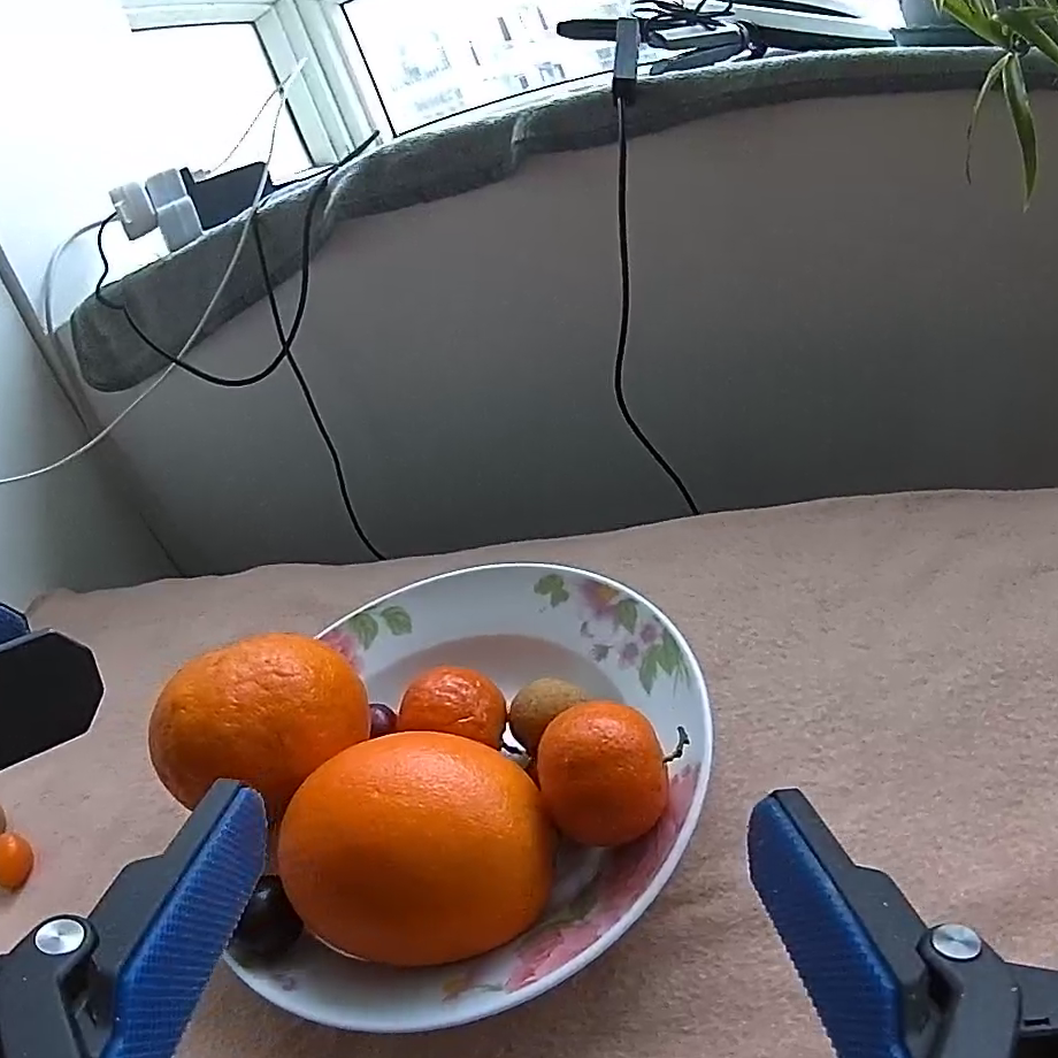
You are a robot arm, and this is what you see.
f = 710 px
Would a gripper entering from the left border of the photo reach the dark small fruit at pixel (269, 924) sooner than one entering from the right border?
Yes
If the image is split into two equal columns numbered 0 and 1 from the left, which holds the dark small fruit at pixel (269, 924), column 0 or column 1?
Column 0
